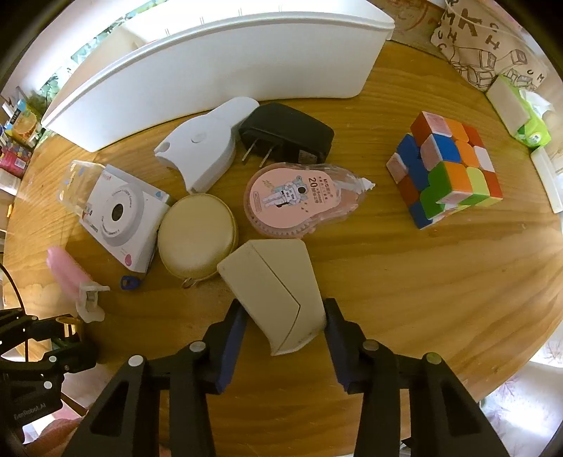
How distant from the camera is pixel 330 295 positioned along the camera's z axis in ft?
0.420

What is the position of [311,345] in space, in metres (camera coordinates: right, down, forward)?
(0.016, 0.060, 0.123)

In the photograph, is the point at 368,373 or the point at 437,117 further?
the point at 437,117

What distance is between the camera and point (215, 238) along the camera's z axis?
0.119 m

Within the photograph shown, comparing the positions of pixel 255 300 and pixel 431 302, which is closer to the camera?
pixel 255 300

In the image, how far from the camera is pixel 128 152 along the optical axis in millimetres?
150

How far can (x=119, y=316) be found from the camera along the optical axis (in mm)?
127

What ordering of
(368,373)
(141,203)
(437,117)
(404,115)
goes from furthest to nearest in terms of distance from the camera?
(404,115)
(141,203)
(437,117)
(368,373)

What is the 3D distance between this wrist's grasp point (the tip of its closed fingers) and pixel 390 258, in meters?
0.074

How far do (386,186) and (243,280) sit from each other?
0.116 m

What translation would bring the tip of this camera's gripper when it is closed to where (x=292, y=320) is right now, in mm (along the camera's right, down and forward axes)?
(2, -1, -28)

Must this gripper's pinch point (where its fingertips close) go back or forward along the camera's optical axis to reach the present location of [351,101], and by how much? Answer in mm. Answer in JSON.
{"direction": "forward", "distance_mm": 23}

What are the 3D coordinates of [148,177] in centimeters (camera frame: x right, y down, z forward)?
(-11.0, -5.8, 14.4)

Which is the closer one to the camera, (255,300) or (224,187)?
(255,300)

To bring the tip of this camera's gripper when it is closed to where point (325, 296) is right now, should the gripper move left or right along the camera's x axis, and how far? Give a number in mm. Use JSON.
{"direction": "right", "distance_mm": 24}

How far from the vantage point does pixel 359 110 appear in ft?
0.492

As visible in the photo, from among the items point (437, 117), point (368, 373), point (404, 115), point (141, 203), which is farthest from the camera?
point (404, 115)

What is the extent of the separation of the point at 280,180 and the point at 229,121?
2.44 inches

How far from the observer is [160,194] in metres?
0.121

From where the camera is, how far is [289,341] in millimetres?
99

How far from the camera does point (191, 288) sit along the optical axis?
130 millimetres

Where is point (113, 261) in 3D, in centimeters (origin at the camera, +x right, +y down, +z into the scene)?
(-13.7, 1.0, 13.4)

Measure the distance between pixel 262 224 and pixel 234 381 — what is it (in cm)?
10.2

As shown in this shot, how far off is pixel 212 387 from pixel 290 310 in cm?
5.3

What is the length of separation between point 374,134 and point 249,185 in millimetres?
110

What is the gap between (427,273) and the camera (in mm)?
128

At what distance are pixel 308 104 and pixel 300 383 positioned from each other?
0.207 metres
